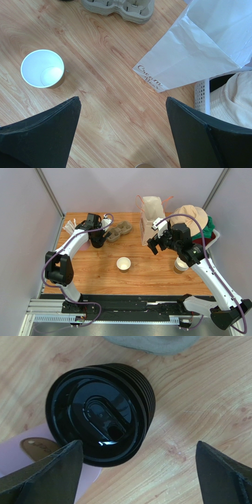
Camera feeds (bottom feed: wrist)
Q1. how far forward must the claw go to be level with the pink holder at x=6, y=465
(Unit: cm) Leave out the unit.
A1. 0.7

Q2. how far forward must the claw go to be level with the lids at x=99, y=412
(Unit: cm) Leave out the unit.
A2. 5.5

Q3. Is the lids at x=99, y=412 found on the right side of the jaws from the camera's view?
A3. No.

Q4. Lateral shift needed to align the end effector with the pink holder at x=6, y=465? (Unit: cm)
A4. left: 10.7

